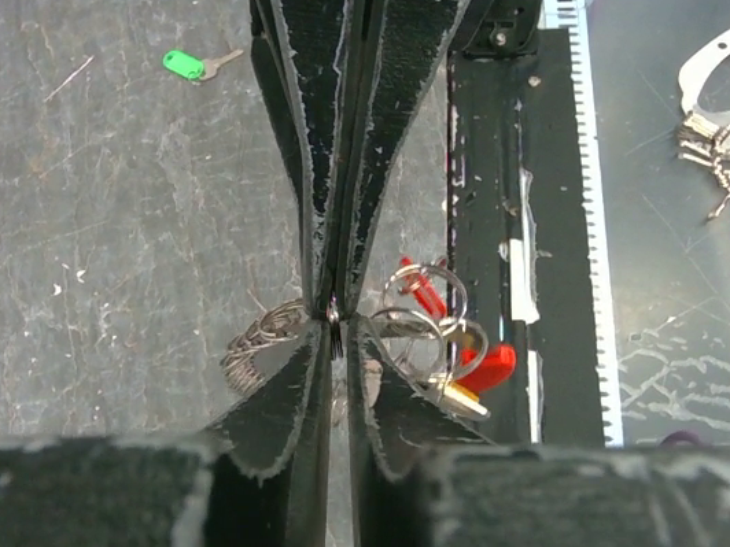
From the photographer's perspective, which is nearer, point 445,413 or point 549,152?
point 445,413

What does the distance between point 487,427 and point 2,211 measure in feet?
1.60

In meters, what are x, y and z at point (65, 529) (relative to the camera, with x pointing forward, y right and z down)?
(0.031, -0.016, 0.013)

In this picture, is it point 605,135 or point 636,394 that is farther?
point 605,135

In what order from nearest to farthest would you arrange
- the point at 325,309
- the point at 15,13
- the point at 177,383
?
the point at 325,309, the point at 177,383, the point at 15,13

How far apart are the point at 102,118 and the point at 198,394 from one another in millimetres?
298

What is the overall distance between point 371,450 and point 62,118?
0.62m

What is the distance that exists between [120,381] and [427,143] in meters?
0.34

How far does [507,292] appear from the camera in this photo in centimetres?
49.5

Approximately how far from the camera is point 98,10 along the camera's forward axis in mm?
623

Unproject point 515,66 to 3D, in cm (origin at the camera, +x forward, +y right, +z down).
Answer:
(55.8, 14.1, -19.6)

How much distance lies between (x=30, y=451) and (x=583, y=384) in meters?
0.48

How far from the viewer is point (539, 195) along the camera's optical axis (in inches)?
20.32

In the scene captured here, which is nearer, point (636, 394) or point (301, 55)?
point (301, 55)

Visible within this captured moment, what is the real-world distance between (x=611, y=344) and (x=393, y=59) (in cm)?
42.1

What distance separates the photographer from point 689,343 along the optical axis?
1.542 feet

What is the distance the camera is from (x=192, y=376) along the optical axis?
495mm

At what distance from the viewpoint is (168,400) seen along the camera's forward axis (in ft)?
1.61

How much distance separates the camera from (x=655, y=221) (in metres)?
0.50

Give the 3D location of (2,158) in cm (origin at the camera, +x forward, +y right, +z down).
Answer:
(57.5, -36.4, -11.5)

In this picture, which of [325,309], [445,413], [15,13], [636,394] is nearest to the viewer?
[445,413]

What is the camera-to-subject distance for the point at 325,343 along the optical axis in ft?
0.41

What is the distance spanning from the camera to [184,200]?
54.4 centimetres
